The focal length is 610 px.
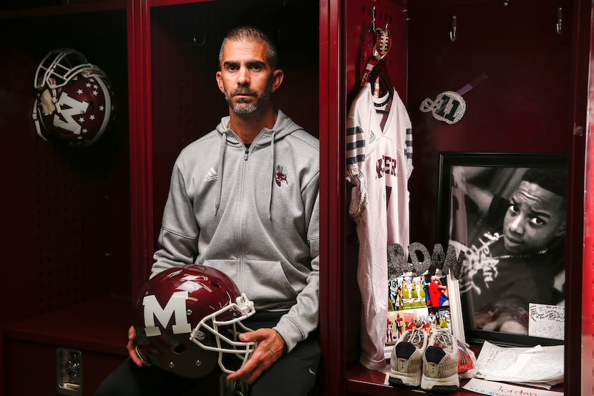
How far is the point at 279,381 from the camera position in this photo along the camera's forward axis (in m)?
1.77

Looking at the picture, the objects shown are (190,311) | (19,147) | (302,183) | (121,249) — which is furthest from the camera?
(121,249)

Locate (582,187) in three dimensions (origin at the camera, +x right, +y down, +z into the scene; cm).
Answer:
(75, -3, 159)

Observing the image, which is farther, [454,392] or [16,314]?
[16,314]

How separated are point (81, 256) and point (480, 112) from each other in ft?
6.04

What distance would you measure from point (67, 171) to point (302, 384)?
1549 millimetres

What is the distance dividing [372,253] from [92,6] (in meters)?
1.36

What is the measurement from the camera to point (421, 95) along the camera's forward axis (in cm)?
230

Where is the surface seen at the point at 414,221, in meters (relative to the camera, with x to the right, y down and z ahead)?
(0.45, 0.09, 2.35)

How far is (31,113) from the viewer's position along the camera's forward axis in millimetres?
2488

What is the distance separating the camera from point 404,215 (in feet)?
7.08

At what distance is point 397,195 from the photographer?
2121 mm

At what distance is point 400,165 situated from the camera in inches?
83.7

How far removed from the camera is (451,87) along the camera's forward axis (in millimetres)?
2250

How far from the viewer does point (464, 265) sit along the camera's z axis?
223cm

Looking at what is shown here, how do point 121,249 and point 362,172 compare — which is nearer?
point 362,172

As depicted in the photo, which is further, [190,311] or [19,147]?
[19,147]

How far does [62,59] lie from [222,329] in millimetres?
1392

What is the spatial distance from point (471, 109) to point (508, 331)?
2.66 feet

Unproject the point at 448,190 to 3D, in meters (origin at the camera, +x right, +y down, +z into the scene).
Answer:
(0.56, -0.03, 2.24)

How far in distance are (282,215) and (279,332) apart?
408 millimetres

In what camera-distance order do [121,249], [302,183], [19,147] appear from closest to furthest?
[302,183] < [19,147] < [121,249]

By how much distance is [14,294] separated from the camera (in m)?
2.45
